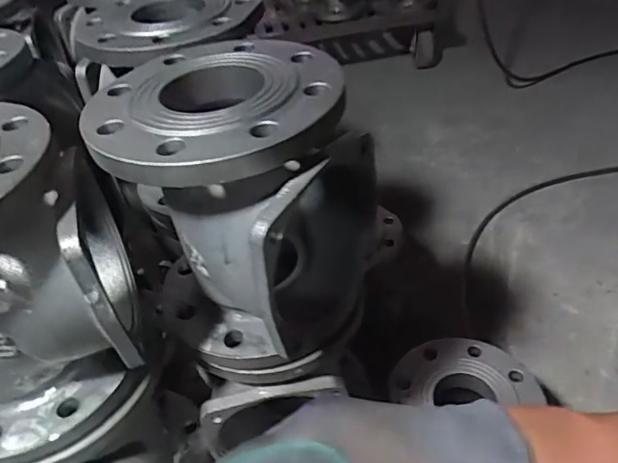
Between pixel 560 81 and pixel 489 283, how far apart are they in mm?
820

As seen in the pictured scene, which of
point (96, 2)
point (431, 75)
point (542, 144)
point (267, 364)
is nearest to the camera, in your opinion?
point (267, 364)

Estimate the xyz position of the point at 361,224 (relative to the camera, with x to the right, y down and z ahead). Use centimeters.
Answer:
(4.7, -0.7, 45.4)

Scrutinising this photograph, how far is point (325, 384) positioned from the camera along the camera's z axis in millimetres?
487

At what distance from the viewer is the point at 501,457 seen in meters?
0.248

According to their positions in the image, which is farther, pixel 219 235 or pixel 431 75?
pixel 431 75

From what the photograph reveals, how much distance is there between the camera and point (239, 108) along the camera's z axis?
0.352 metres

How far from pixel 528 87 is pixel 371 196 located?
1.384m

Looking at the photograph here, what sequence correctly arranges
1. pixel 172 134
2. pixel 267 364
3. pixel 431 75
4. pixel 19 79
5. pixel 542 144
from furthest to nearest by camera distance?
pixel 431 75 > pixel 542 144 > pixel 19 79 > pixel 267 364 > pixel 172 134

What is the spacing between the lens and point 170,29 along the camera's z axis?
19.13 inches

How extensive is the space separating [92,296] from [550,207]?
117.1 cm

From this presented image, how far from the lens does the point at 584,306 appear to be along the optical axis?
1.038m

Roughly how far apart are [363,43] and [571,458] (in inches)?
58.00

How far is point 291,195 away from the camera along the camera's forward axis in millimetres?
338

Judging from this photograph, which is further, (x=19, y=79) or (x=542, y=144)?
(x=542, y=144)

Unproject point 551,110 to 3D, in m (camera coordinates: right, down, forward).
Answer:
(0.726, -0.362, 1.518)

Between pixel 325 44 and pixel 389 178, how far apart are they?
0.496 meters

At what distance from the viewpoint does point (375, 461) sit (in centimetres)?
24.2

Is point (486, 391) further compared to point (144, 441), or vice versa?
point (486, 391)

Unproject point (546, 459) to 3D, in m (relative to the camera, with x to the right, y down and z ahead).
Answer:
(0.119, 0.115, 0.255)

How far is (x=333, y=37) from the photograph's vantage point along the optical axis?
150.8cm

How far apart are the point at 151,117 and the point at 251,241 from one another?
0.390ft

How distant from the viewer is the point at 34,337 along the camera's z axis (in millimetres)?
362
